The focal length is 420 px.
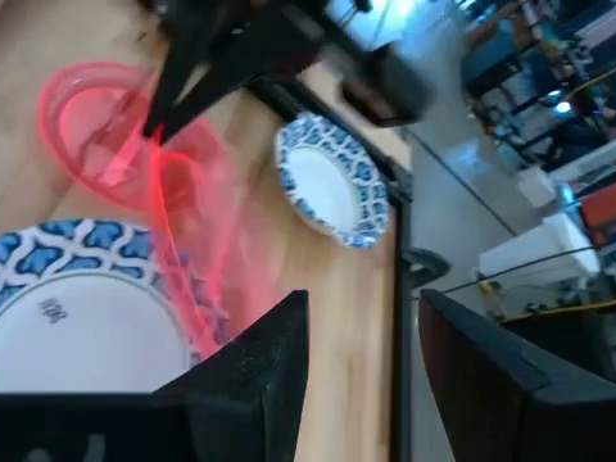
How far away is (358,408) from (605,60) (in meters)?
4.66

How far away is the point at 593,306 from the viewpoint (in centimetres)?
205.8

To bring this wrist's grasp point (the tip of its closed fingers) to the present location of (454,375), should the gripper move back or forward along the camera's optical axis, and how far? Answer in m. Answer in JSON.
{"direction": "back", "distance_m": 0.026}

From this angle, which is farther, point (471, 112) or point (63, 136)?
point (471, 112)

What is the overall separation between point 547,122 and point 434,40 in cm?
147.8

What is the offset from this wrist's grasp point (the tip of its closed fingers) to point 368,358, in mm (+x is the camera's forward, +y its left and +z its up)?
(373, -55, -130)

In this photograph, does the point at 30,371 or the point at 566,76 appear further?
the point at 566,76

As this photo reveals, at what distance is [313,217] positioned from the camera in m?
0.45

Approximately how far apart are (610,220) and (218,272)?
473.8cm

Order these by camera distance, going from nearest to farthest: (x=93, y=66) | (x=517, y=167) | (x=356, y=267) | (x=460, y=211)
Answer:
1. (x=93, y=66)
2. (x=356, y=267)
3. (x=460, y=211)
4. (x=517, y=167)

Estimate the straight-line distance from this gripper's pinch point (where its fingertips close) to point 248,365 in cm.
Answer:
4.9

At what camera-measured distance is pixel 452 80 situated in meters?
4.02

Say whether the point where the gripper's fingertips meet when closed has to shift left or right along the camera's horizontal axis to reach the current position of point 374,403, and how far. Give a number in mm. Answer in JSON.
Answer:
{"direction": "right", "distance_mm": 58}

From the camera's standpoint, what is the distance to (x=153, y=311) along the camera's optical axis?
13.00 inches

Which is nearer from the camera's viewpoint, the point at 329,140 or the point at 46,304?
the point at 46,304

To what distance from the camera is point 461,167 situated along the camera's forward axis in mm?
3282

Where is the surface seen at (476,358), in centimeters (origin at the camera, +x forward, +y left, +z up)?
(7.2, -3.0, -2.3)

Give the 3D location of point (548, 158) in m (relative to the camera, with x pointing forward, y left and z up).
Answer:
(4.244, -2.537, 0.764)

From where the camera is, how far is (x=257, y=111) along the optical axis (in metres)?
0.53

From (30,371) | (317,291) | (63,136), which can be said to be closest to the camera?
(30,371)

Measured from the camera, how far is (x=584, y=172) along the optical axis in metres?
4.02

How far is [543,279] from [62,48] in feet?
9.57

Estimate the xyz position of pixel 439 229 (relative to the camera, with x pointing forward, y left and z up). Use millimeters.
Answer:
(2610, -838, 11)

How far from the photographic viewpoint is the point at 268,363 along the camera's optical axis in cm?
6.6

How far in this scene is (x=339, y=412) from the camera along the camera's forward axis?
0.42 m

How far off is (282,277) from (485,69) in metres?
4.46

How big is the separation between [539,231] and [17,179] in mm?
2761
